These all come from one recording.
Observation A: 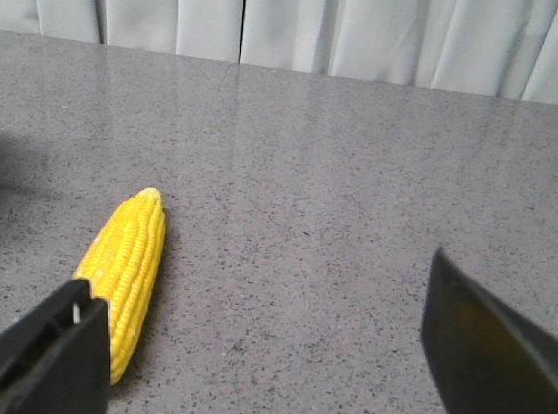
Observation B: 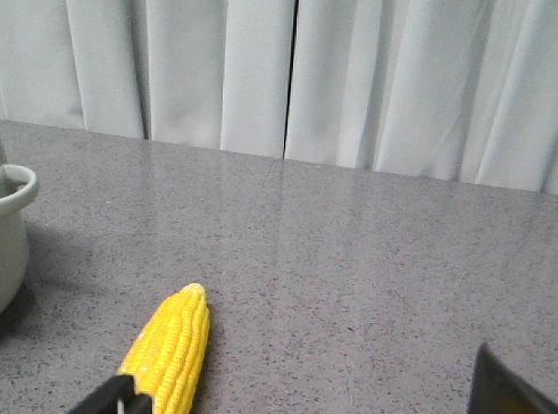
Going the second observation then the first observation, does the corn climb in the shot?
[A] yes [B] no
A
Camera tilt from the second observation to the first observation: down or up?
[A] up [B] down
B
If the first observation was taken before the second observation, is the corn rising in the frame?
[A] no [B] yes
A
